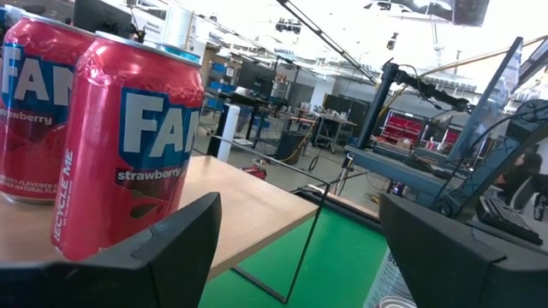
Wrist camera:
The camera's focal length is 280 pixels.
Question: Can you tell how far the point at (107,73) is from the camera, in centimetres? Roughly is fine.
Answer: I'd estimate 12 centimetres.

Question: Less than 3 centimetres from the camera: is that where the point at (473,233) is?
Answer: nope

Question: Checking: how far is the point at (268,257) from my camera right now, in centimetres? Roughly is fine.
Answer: Its depth is about 48 centimetres.

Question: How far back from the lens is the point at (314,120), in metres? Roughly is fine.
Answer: 4.23 metres.

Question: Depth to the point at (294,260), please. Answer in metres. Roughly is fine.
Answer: Approximately 0.49 metres.

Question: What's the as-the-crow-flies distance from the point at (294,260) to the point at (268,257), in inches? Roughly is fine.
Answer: Straight line: 2 inches.

